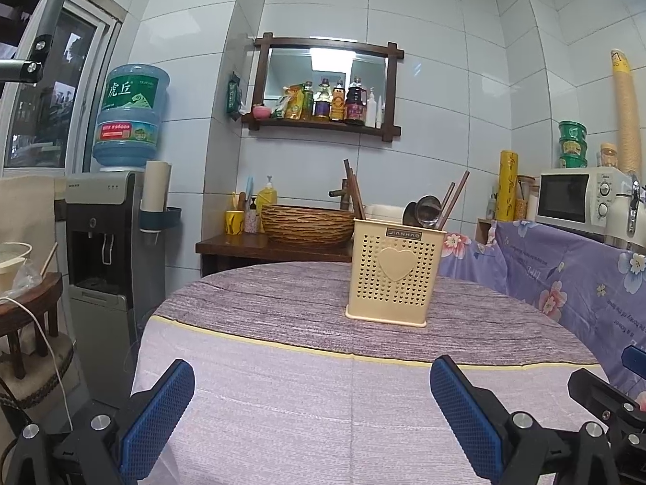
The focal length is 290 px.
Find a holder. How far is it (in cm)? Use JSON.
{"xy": [396, 275], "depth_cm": 43.2}
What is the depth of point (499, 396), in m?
0.260
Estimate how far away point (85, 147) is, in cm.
84.2
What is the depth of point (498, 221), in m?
1.189
